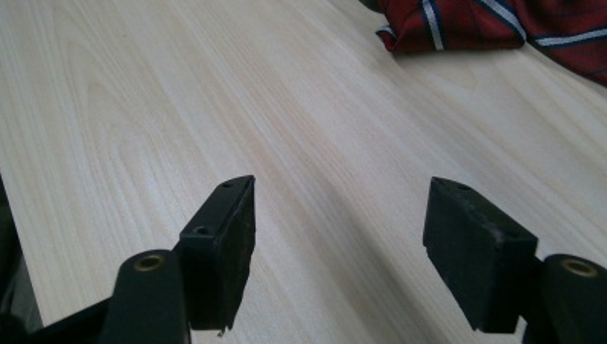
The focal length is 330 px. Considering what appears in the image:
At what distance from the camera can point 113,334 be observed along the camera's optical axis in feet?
0.164

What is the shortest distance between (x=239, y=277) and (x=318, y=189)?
0.083 meters

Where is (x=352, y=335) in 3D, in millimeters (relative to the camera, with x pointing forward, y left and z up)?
(136, -20, -68)

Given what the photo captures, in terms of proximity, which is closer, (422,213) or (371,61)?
(422,213)

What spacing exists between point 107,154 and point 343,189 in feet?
0.439

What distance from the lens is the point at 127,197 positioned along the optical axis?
17.6cm

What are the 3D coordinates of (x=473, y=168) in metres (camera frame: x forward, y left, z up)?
(0.151, -0.079, 0.002)

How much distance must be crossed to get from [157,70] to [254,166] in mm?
92

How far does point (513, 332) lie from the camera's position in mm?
72

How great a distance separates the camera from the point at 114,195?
17.7cm

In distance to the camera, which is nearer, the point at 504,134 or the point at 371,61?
the point at 504,134

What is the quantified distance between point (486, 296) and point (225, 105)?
155 millimetres

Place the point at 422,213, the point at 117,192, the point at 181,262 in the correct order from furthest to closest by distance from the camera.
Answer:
the point at 117,192 → the point at 422,213 → the point at 181,262

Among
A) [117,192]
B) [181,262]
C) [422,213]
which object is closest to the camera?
[181,262]

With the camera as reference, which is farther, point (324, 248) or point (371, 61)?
point (371, 61)

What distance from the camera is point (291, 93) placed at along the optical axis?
181mm

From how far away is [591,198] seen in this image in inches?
5.44

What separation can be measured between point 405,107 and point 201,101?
0.112 metres

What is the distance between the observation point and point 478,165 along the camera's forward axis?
0.151m

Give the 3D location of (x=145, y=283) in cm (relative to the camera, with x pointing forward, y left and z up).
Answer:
(6.1, 2.9, -2.1)

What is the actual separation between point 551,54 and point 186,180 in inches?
7.63

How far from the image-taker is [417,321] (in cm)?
13.3

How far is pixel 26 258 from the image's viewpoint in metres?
0.173
